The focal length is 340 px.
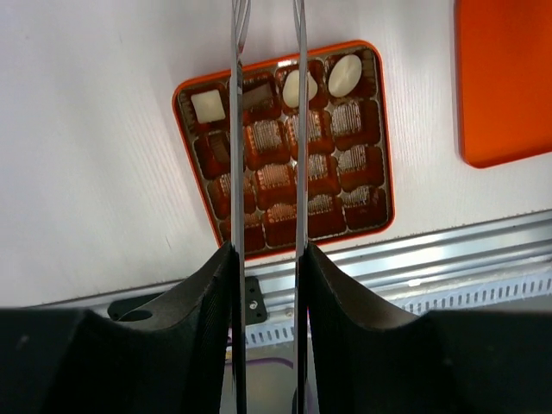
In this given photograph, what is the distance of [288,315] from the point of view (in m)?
0.45

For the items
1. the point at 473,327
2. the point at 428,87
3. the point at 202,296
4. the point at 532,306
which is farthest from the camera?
the point at 532,306

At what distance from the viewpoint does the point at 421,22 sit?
0.32m

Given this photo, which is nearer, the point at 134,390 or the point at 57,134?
the point at 134,390

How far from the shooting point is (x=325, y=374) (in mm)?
81

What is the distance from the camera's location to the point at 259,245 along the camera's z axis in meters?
0.36

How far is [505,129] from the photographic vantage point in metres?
0.36

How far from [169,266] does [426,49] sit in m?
0.37

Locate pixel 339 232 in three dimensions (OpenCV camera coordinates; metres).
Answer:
(0.065, 0.024, 0.350)

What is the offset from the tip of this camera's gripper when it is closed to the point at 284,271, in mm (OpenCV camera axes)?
(13, 60, 279)

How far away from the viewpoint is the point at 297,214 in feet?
1.21

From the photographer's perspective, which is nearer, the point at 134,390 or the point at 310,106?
the point at 134,390

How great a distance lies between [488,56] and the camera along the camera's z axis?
33.4cm

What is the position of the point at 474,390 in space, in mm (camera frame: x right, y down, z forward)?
(18, 16, 30)

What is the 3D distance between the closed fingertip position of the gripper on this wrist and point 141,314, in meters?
0.08

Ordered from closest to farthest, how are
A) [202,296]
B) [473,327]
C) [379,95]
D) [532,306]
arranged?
1. [473,327]
2. [202,296]
3. [379,95]
4. [532,306]

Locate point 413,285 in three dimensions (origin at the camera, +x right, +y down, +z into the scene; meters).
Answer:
(0.181, 0.102, 0.446)

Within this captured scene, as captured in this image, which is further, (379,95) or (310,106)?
(310,106)

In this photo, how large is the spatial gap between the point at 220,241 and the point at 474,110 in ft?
0.98

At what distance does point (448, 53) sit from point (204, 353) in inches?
14.57

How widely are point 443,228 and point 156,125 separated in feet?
1.16

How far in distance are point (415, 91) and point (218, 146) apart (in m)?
0.21

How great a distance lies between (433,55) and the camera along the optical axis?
333mm

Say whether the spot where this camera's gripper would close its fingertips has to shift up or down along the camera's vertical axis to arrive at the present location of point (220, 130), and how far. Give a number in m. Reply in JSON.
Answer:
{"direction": "up", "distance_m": 0.093}

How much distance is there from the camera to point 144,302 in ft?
1.43

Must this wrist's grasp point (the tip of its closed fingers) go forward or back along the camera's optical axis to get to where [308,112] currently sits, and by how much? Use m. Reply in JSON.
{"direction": "forward", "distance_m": 0.177}

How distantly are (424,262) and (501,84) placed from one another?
219mm
